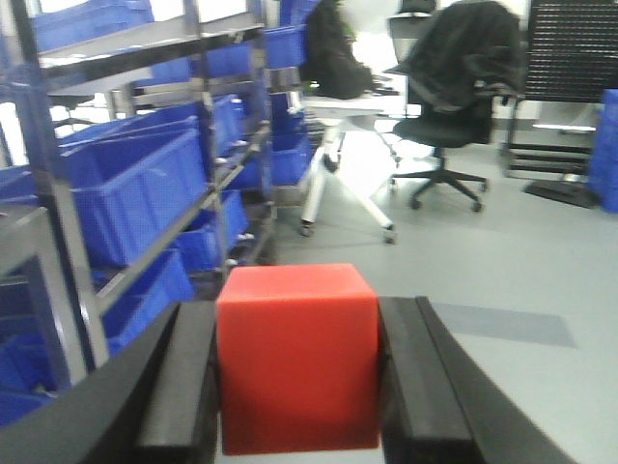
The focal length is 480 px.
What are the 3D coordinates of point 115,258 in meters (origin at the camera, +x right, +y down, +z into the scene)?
(-0.356, 0.092, 0.941)

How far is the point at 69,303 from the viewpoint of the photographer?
0.797 metres

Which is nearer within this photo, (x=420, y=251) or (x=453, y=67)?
(x=420, y=251)

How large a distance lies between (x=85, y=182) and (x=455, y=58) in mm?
2286

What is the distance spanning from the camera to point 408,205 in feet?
9.708

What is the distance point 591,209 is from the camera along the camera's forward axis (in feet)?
9.323

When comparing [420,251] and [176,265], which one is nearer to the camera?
[176,265]

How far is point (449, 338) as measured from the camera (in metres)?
0.098

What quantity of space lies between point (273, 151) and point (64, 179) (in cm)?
175.4

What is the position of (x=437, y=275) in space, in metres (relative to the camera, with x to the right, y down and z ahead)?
(0.649, 0.292, 2.201)

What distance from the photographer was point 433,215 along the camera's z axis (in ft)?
9.229

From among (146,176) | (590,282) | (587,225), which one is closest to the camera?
(146,176)

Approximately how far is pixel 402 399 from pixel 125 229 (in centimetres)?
93.1

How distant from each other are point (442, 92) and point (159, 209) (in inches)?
87.69

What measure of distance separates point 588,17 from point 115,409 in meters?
3.802

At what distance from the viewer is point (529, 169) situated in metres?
3.335

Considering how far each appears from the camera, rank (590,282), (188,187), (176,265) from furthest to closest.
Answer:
(590,282) → (176,265) → (188,187)

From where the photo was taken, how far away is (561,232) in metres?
2.568

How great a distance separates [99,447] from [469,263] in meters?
2.394

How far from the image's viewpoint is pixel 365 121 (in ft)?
7.648

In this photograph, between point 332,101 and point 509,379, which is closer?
point 509,379

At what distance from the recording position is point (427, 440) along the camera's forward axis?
0.227 ft

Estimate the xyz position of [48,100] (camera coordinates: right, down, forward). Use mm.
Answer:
(-374, -168, 724)
